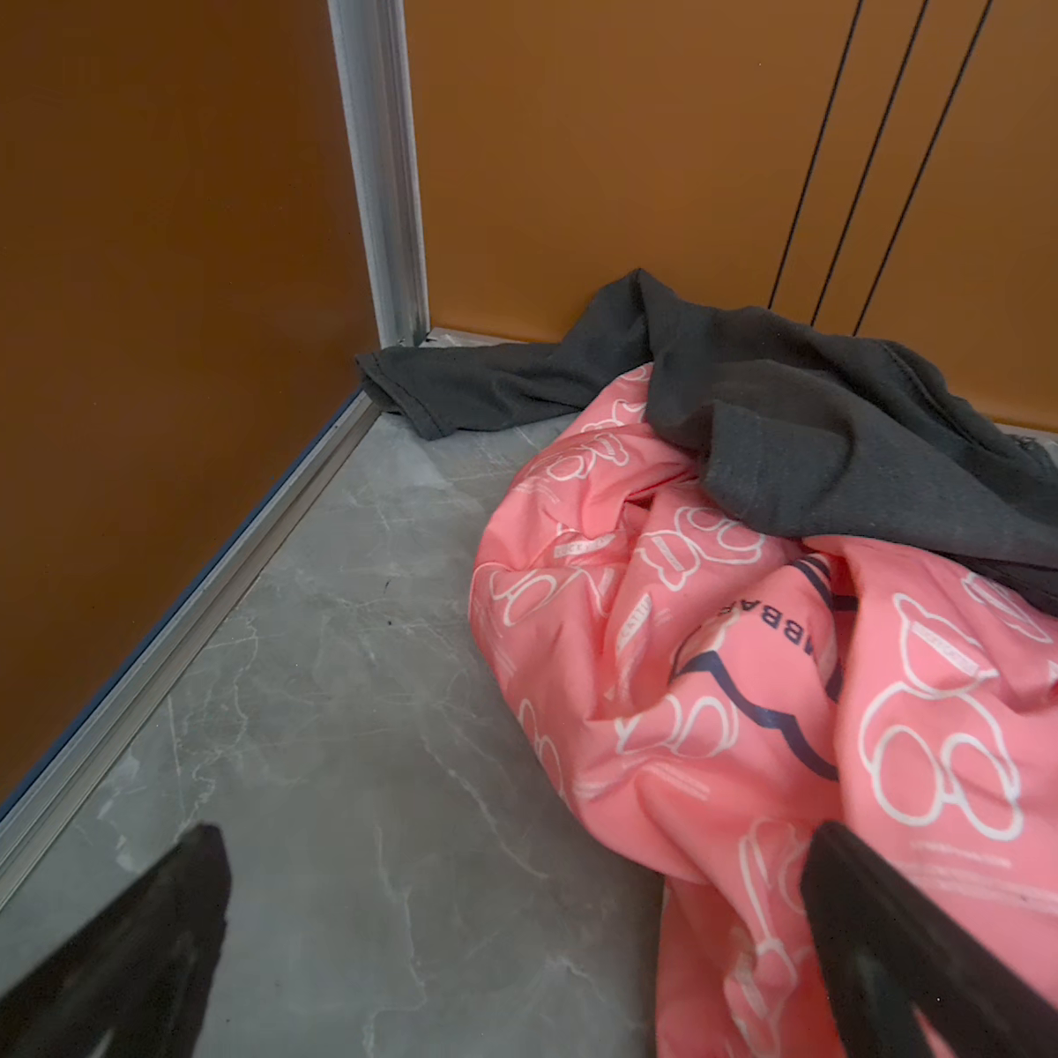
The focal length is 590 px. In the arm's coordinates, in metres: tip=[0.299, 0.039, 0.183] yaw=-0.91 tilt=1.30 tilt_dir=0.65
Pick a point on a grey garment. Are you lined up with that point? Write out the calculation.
Grey garment: pixel (968, 487)
Where the gripper would land, going straight down: (507, 1057)
Error right in the image: about 0.180 m
Error up in the image: about 0.147 m
Image right, in the arm's axes = (cos(yaw), sin(yaw)) = (cos(-0.91), sin(-0.91)) = (0.614, -0.790)
Image up, in the arm's axes = (-sin(yaw), cos(yaw)) = (0.790, 0.614)
Move = error right * image right + error up * image up = 0.180 * (0.614, -0.790) + 0.147 * (0.790, 0.614) = (0.227, -0.052) m
Target = tip + move = (0.299, 0.039) + (0.227, -0.052) = (0.526, -0.013) m
Length of the move = sqrt(0.227^2 + (-0.052)^2) = 0.233 m
Lined up (within 0.02 m)? 0.233 >= 0.02, so no
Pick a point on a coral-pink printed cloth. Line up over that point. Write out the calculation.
Coral-pink printed cloth: pixel (745, 685)
Where the gripper would land, going straight down: (507, 1057)
Error right in the image: about 0.071 m
Error up in the image: about 0.068 m
Image right, in the arm's axes = (cos(yaw), sin(yaw)) = (cos(-0.91), sin(-0.91)) = (0.614, -0.790)
Image up, in the arm's axes = (-sin(yaw), cos(yaw)) = (0.790, 0.614)
Move = error right * image right + error up * image up = 0.071 * (0.614, -0.790) + 0.068 * (0.790, 0.614) = (0.097, -0.014) m
Target = tip + move = (0.299, 0.039) + (0.097, -0.014) = (0.396, 0.025) m
Length of the move = sqrt(0.097^2 + (-0.014)^2) = 0.098 m
Lined up already (within 0.02 m)? 0.098 >= 0.02, so no
